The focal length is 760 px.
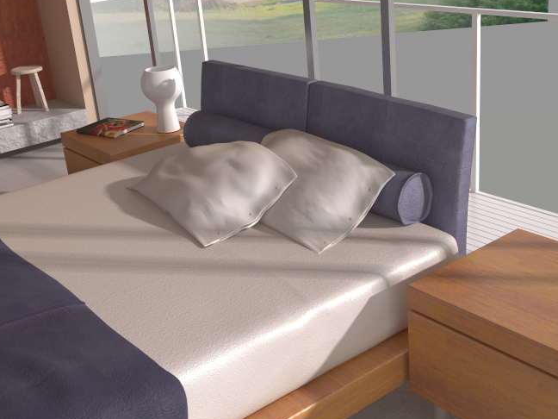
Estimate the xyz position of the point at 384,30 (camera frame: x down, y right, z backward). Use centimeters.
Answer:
(-80, 47, -340)

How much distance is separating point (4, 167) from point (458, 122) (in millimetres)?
4045

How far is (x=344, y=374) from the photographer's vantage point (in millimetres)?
2376

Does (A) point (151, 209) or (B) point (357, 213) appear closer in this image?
(B) point (357, 213)

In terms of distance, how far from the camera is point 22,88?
626 centimetres

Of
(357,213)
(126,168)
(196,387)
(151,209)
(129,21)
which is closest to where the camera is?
(196,387)

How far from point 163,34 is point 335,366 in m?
21.3

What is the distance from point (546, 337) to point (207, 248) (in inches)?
47.0

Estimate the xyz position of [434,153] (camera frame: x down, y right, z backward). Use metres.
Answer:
(-0.20, 0.56, -2.73)

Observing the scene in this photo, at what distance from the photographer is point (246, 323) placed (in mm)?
2199

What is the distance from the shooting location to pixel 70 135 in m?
4.24

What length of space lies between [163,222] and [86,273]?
0.45 m

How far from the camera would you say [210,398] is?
82.0 inches

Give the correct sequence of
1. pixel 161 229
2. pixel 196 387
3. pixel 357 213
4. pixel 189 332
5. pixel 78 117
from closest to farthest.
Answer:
pixel 196 387 → pixel 189 332 → pixel 357 213 → pixel 161 229 → pixel 78 117

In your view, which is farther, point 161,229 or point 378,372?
point 161,229

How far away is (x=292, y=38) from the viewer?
74.0 feet

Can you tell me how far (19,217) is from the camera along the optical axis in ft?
10.3

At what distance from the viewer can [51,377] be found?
1.96m

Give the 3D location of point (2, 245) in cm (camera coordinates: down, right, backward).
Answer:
(13, -104, -287)

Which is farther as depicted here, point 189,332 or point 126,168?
point 126,168

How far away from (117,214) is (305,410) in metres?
1.24

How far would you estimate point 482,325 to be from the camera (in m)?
2.13

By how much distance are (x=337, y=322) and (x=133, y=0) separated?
70.2 ft
